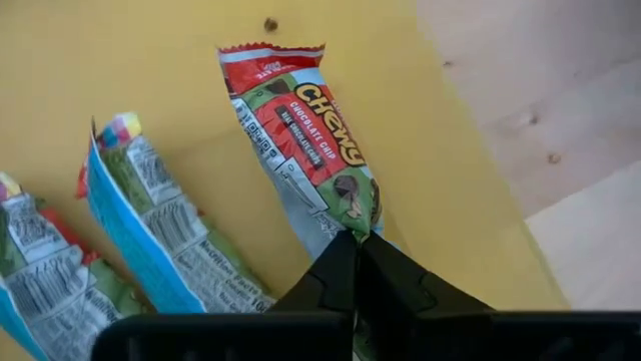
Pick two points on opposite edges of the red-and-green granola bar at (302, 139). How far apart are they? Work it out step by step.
Physical span ~ 6.9 cm
Edges: (265, 43), (338, 230)
Span in the image = sqrt((338 - 265)**2 + (230 - 43)**2) = 201 px
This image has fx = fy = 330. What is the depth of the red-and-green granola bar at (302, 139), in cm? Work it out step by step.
Distance from the camera = focal length * physical span / span in the image = 330 * 6.9 / 201 = 11.3 cm
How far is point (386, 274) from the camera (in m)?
0.075
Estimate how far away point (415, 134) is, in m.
0.158
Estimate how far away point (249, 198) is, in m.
0.146
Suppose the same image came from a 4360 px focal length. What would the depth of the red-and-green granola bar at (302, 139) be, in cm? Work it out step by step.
Distance from the camera = focal length * physical span / span in the image = 4360 * 6.9 / 201 = 149.7 cm
